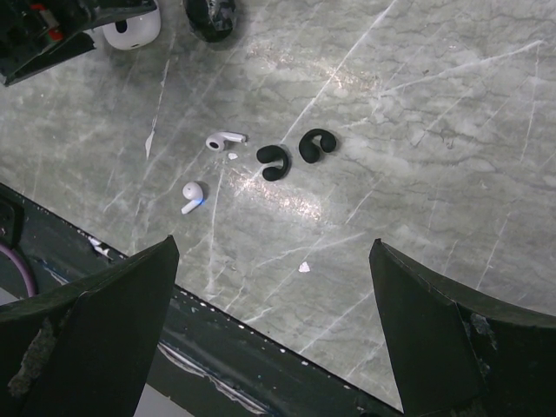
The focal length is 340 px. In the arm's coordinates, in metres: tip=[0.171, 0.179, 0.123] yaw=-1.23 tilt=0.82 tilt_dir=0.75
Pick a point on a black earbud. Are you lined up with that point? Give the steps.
Black earbud: at (309, 151)
Where the gripper would land if lowered straight down: (339, 212)
Gap right in the image: about -0.019 m
Gap up in the image: about 0.044 m
Image right, in the arm's axes = (cos(yaw), sin(yaw)) = (cos(-1.23), sin(-1.23)) = (0.334, -0.942)
Image up, in the arm's axes = (-sin(yaw), cos(yaw)) = (0.942, 0.334)
Move = gap right * image right + gap up * image up = -0.019 * (0.334, -0.942) + 0.044 * (0.942, 0.334) = (0.035, 0.033) m
New position = tip + move = (0.171, 0.179) + (0.035, 0.033) = (0.206, 0.212) m
Length of the move = sqrt(0.035^2 + 0.033^2) = 0.048 m
Lined up (within 0.02 m)? 0.048 >= 0.02, so no
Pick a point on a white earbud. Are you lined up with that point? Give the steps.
White earbud: at (192, 191)
Where the gripper would land if lowered straight down: (339, 212)
Gap right in the image: about -0.121 m
Gap up in the image: about 0.011 m
Image right, in the arm's axes = (cos(yaw), sin(yaw)) = (cos(-1.23), sin(-1.23)) = (0.334, -0.942)
Image up, in the arm's axes = (-sin(yaw), cos(yaw)) = (0.942, 0.334)
Move = gap right * image right + gap up * image up = -0.121 * (0.334, -0.942) + 0.011 * (0.942, 0.334) = (-0.030, 0.118) m
New position = tip + move = (0.171, 0.179) + (-0.030, 0.118) = (0.141, 0.297) m
Length of the move = sqrt((-0.030)^2 + 0.118^2) = 0.122 m
Lined up (within 0.02 m)? 0.122 >= 0.02, so no
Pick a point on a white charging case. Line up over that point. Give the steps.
White charging case: at (130, 34)
Where the gripper would land if lowered straight down: (339, 212)
Gap right in the image: about -0.171 m
Gap up in the image: about 0.140 m
Image right, in the arm's axes = (cos(yaw), sin(yaw)) = (cos(-1.23), sin(-1.23)) = (0.334, -0.942)
Image up, in the arm's axes = (-sin(yaw), cos(yaw)) = (0.942, 0.334)
Move = gap right * image right + gap up * image up = -0.171 * (0.334, -0.942) + 0.140 * (0.942, 0.334) = (0.075, 0.208) m
New position = tip + move = (0.171, 0.179) + (0.075, 0.208) = (0.246, 0.387) m
Length of the move = sqrt(0.075^2 + 0.208^2) = 0.221 m
Lined up already (within 0.02 m)? 0.221 >= 0.02, so no
